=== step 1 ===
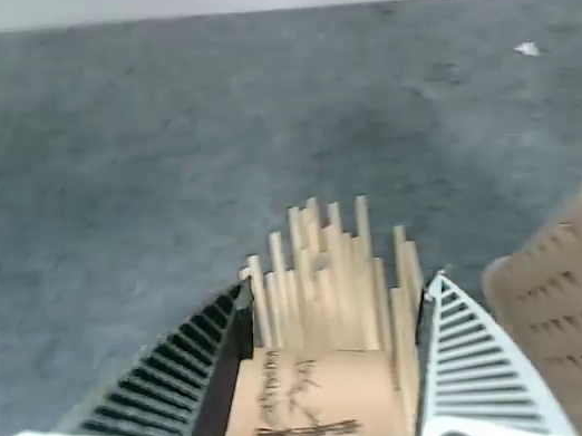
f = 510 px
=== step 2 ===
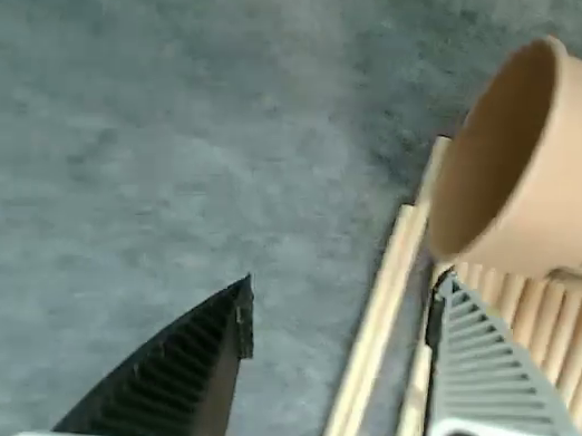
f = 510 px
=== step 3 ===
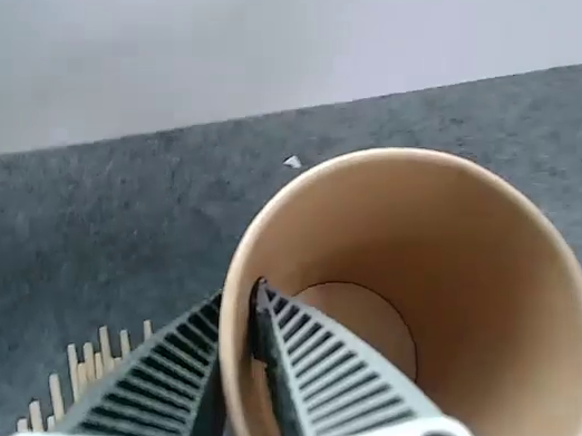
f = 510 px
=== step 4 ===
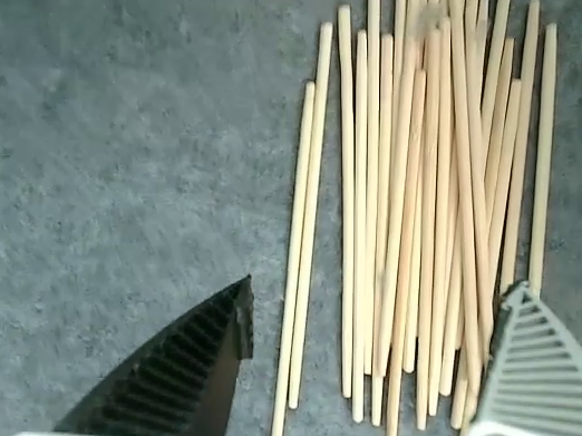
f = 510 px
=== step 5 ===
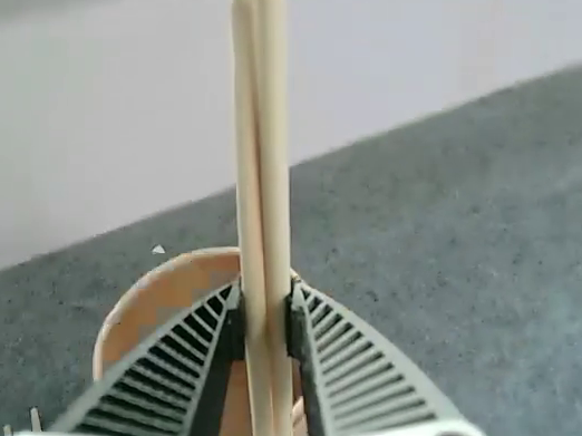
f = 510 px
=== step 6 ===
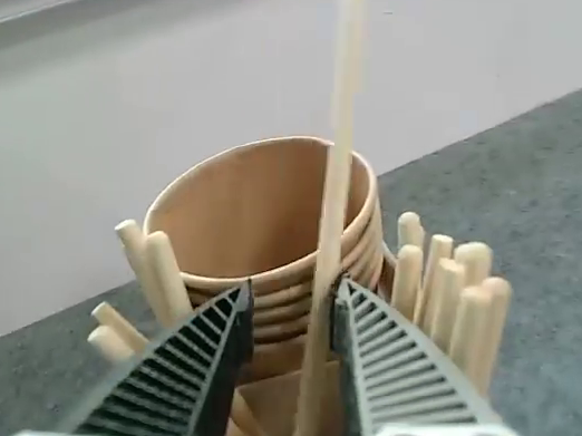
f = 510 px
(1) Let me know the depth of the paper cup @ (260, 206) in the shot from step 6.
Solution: 8.6 in
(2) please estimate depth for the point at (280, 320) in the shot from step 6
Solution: 6.0 in
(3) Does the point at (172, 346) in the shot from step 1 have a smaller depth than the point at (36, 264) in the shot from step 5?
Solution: Yes
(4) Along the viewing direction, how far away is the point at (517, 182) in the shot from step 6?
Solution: 19.4 in
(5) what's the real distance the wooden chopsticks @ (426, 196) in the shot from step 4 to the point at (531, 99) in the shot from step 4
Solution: 2.6 in
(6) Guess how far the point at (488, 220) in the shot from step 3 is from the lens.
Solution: 5.7 in
